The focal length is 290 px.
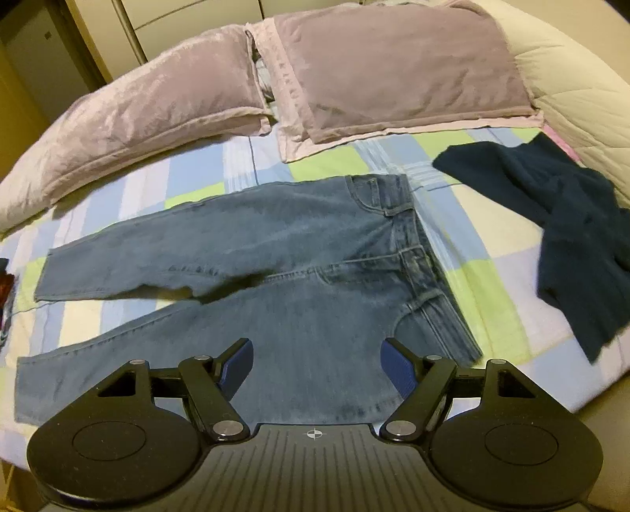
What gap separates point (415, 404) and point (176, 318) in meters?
0.420

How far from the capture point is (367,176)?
499 millimetres

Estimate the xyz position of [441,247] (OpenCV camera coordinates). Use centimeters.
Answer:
(20.0, -4.2, 41.6)

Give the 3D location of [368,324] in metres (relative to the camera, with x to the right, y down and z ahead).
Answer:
(0.075, 0.062, 0.370)

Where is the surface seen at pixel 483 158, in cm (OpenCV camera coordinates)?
(33.9, -22.9, 47.2)

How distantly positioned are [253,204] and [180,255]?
0.158m

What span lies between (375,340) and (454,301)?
0.118 meters

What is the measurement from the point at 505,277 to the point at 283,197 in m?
0.389

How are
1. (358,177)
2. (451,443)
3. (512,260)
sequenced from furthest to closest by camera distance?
(358,177) → (512,260) → (451,443)

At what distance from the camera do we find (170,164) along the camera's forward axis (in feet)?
2.063

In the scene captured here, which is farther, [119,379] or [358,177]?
[358,177]

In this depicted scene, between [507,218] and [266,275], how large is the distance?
415 mm

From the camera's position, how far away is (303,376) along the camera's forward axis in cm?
35.0

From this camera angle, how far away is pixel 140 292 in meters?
0.463

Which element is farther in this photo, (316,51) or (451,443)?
(316,51)

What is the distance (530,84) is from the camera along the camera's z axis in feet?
1.651

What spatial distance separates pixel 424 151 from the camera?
53.1cm

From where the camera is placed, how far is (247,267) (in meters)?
0.415

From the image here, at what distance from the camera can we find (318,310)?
386 mm

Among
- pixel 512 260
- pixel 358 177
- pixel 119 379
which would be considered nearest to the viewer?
pixel 119 379

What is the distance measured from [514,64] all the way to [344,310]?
2.637 feet

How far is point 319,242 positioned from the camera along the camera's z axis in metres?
0.442

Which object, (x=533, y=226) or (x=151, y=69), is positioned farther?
(x=151, y=69)
